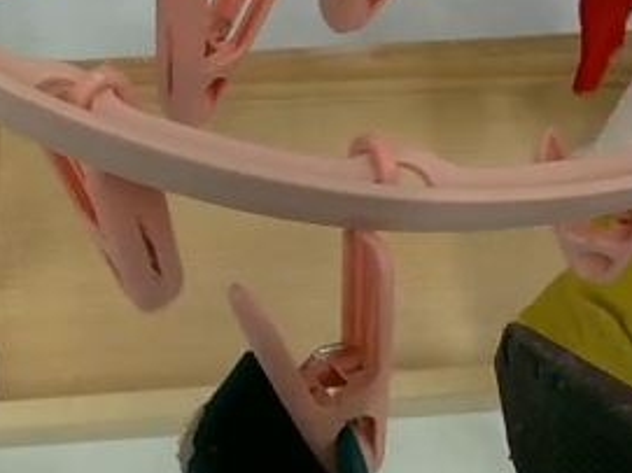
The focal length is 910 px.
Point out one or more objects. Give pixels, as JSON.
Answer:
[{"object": "pink clip", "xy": [357, 348]}, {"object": "round pink hanger", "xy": [54, 68]}]

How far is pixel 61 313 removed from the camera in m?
0.557

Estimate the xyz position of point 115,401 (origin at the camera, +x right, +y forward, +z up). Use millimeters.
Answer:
(-110, 492, -91)

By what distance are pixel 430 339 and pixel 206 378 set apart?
14.1 centimetres

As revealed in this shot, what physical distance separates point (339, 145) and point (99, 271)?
183 millimetres

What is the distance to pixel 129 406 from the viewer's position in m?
0.493

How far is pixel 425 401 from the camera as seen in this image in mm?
530

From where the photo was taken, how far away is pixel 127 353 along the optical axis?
55.1 cm

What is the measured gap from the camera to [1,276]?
0.561 metres

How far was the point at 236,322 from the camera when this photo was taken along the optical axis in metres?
0.567

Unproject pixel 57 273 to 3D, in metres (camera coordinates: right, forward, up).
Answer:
(-0.165, 0.567, -0.024)

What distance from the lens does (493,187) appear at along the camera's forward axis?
0.513 ft

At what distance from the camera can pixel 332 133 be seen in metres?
0.629

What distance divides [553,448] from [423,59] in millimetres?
508
